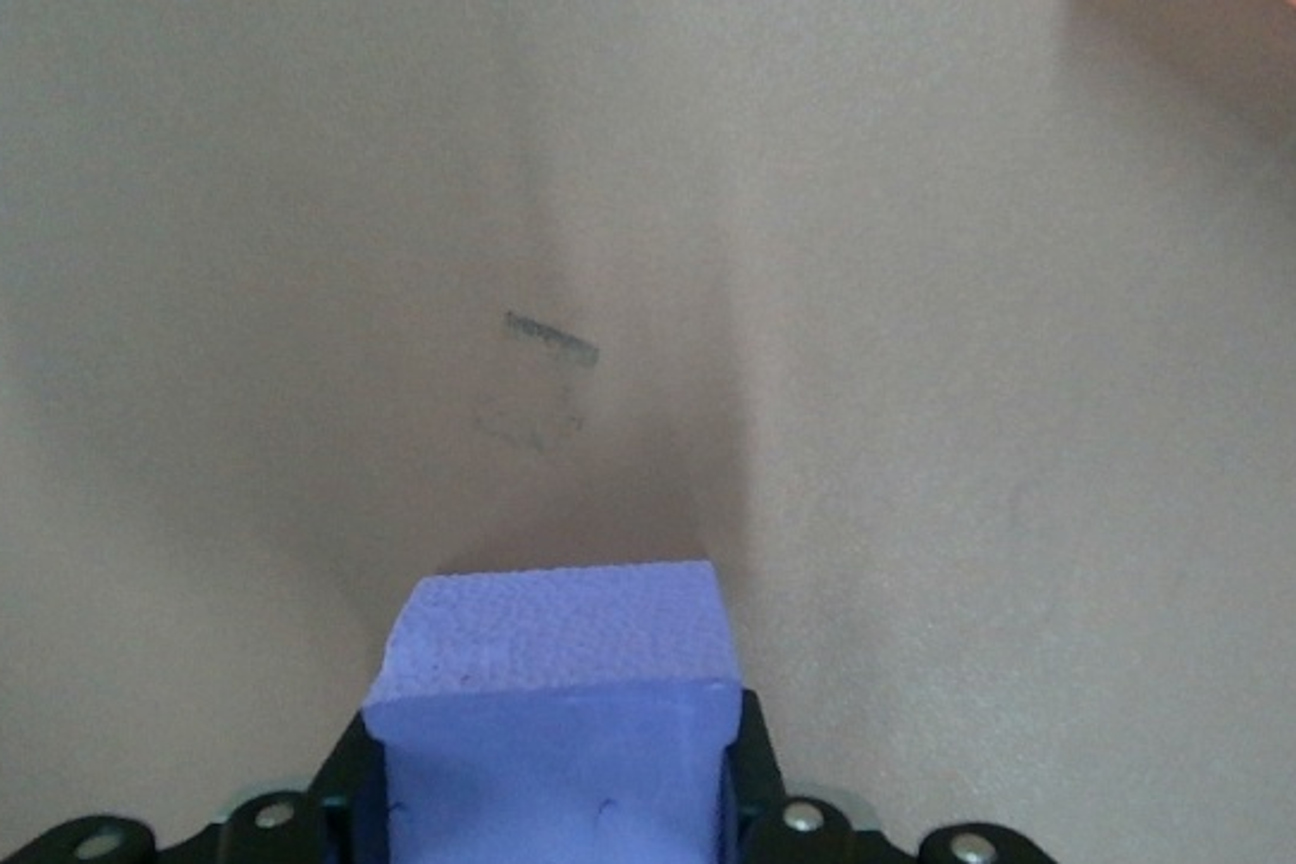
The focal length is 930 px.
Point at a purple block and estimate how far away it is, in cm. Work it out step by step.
Pixel: (552, 710)
Endpoints: (391, 788), (720, 773)
Size in the image = √((720 - 391)² + (788 - 773)²) = 329 px
Physical size ≈ 4.8 cm
Distance = focal length · physical size / size in the image = 930 · 4.8 / 329 = 13.6 cm
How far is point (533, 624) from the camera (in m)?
0.153
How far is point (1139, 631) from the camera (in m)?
0.187
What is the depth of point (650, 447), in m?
0.186
